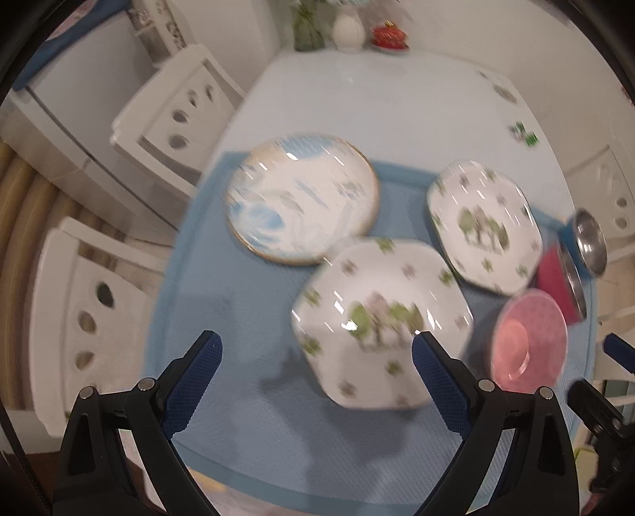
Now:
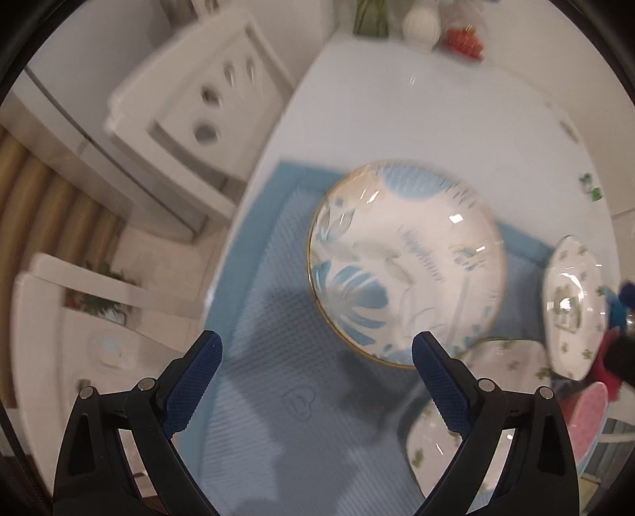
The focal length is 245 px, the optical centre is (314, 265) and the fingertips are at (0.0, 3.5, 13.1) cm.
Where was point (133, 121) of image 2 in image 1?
[127, 136]
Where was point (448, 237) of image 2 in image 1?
[333, 178]
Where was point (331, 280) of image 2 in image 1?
[244, 214]
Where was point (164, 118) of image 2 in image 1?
[147, 133]
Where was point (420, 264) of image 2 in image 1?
[309, 199]
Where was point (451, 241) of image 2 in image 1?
[335, 181]
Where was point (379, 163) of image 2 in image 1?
[281, 137]
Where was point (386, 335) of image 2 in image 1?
[281, 245]
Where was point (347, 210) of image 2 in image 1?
[255, 171]
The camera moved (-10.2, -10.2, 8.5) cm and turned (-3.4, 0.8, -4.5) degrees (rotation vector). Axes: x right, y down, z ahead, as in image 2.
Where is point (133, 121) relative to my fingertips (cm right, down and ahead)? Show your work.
Same point in image 1: (127, 136)
Lens distortion: too large to triangulate
Estimated depth ~ 15.2 cm
Right of the camera ~ -17.0 cm
Down from the camera ~ -13.5 cm
From the fingertips = (right, down, depth) - fingertips = (-17.0, -13.5, 15.2) - (0.0, 3.5, 13.1) = (-17.0, -17.0, 2.1) cm
Between the fingers? no
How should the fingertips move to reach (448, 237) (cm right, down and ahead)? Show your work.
Same point in image 1: (333, 178)
Lens distortion: too large to triangulate
Estimated depth ~ 21.5 cm
Right of the camera ~ 13.3 cm
Down from the camera ~ -2.7 cm
From the fingertips = (right, down, depth) - fingertips = (13.3, -2.7, 21.5) - (0.0, 3.5, 13.1) = (13.3, -6.2, 8.4) cm
Between the fingers? no
